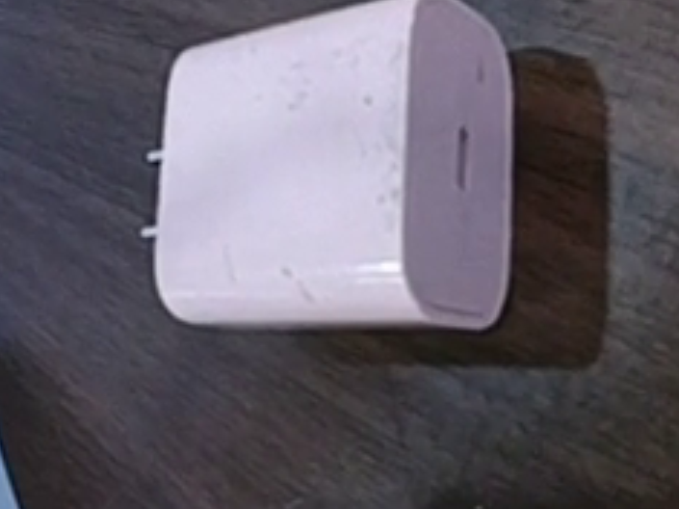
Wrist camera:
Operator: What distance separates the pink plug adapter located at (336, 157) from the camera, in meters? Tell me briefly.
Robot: Along the camera's viewing axis, the pink plug adapter located at (336, 157) is 0.118 meters out.
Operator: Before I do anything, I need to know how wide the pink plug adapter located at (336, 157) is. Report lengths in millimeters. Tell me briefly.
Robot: The real width of the pink plug adapter located at (336, 157) is roughly 49 millimeters.
